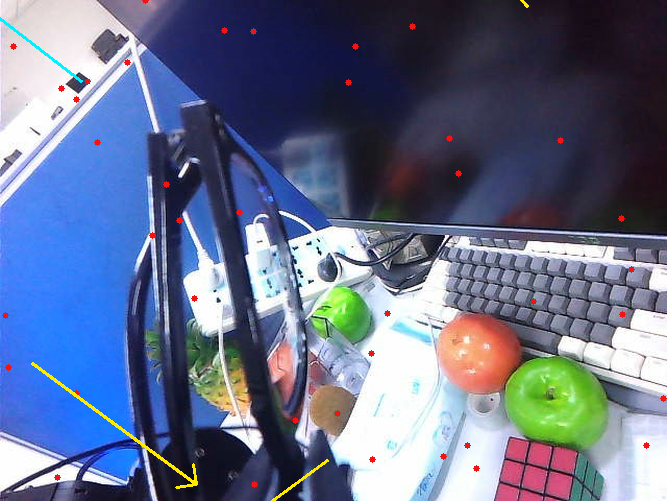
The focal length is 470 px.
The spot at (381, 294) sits 70.8cm from the camera.
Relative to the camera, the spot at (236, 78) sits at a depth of 37.3cm.
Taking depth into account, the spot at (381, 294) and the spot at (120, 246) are 37.5cm apart.
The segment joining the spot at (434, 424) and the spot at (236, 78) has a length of 37.0cm.
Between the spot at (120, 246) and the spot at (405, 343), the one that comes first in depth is the spot at (405, 343).
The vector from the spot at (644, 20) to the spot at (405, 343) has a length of 43.4cm.
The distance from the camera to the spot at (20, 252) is 58.7cm.
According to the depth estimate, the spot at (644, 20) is 17.6cm from the camera.
